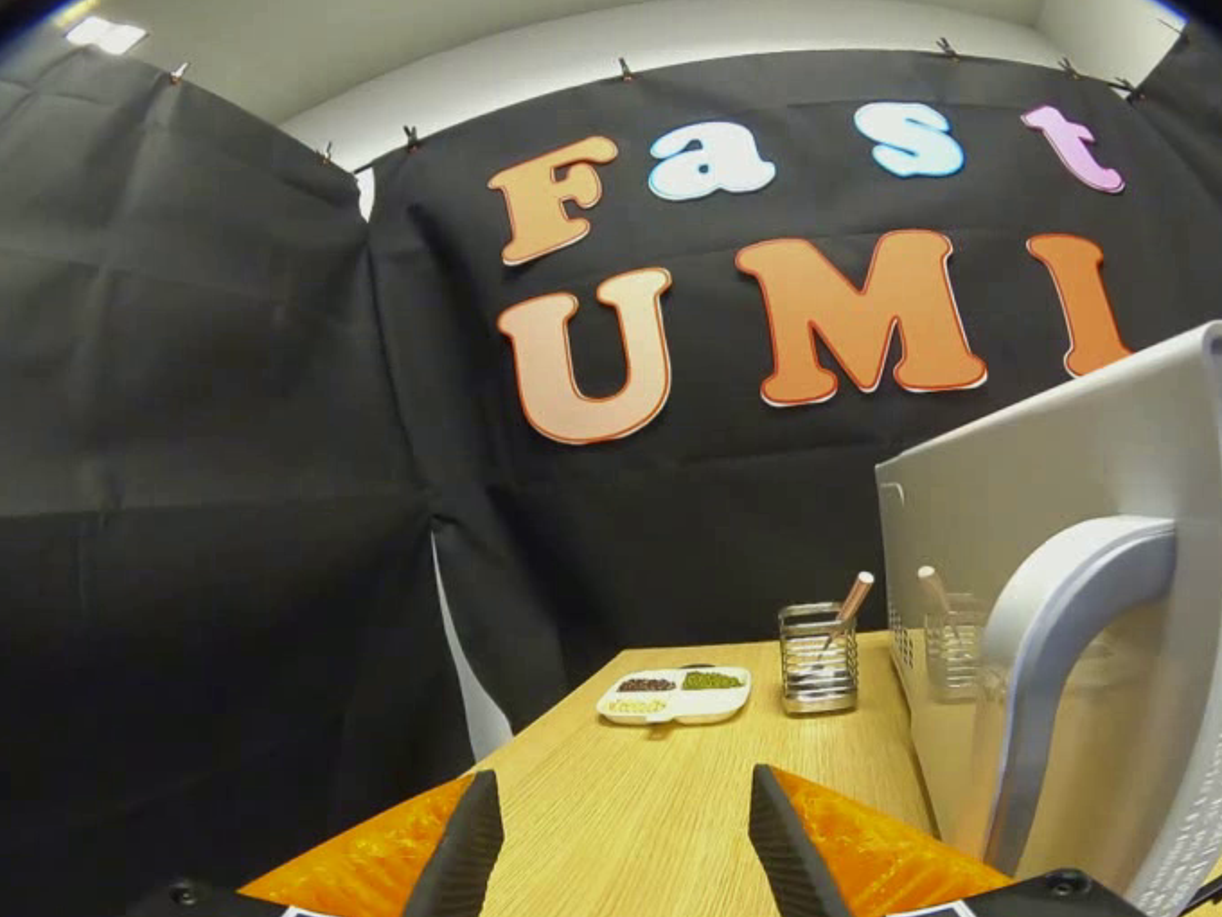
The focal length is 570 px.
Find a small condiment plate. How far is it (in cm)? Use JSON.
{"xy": [626, 703], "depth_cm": 59.4}
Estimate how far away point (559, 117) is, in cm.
95.1
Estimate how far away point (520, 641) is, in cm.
108.7
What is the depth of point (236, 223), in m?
0.690
